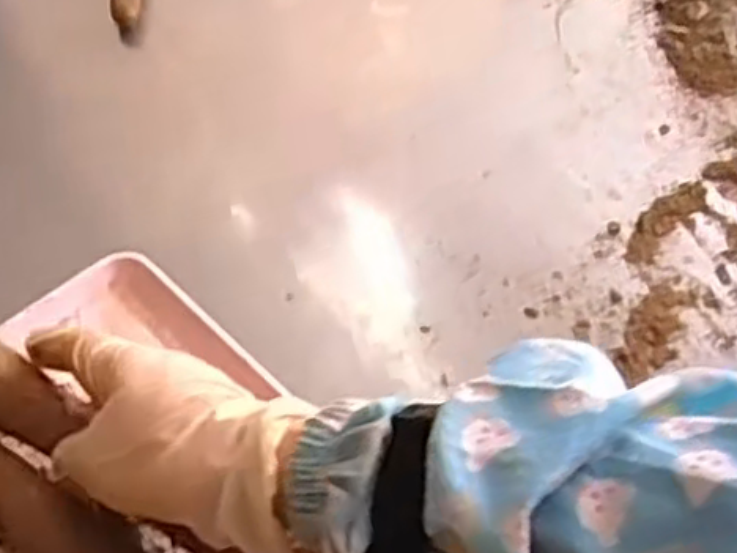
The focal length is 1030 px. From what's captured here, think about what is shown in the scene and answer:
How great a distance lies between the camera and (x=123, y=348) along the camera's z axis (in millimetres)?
436

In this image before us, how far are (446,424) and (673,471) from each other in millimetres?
73

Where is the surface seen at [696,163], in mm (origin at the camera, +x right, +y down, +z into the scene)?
(253, -87, 786)

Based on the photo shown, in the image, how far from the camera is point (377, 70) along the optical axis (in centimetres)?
87.5

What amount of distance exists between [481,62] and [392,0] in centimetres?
11.7

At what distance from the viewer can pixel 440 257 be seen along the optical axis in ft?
2.43

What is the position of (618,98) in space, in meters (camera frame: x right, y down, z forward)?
(0.206, -0.147, 0.841)

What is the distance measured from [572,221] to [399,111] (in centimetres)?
18.0

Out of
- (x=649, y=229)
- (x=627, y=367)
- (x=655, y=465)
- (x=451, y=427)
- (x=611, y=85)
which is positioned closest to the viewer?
(x=655, y=465)

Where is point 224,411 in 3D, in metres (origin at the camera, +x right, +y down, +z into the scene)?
(-0.054, 0.050, 0.388)

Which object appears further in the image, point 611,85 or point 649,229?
point 611,85

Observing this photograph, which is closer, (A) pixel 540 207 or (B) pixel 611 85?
(A) pixel 540 207

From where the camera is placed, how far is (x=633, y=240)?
0.74 meters

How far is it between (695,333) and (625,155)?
0.18 metres

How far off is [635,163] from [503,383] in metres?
0.49

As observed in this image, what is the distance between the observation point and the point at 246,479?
0.37 meters

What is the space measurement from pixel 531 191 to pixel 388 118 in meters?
0.14

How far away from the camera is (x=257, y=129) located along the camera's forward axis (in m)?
0.85

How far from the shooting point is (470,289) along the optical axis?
2.373 feet

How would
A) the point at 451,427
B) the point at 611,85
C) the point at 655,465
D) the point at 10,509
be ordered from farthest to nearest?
the point at 611,85 → the point at 10,509 → the point at 451,427 → the point at 655,465

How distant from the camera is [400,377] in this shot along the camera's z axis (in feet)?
2.24

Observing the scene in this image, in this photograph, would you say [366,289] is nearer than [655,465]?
No

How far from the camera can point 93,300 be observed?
577 mm
